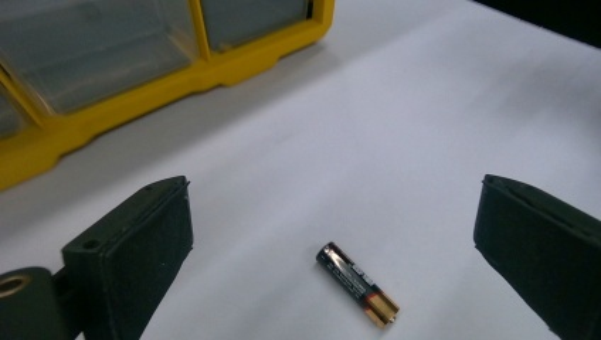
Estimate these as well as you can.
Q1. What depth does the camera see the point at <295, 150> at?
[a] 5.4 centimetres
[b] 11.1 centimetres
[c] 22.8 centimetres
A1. c

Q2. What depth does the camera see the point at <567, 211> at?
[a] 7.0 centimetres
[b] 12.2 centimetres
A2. a

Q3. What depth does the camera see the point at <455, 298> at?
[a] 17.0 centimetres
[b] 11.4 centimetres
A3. a

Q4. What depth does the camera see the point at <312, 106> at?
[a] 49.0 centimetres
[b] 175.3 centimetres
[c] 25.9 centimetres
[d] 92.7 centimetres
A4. c

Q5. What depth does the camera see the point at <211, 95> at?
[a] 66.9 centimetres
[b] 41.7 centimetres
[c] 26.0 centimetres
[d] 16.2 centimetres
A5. c

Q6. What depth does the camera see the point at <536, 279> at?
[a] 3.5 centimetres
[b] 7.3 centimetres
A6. b

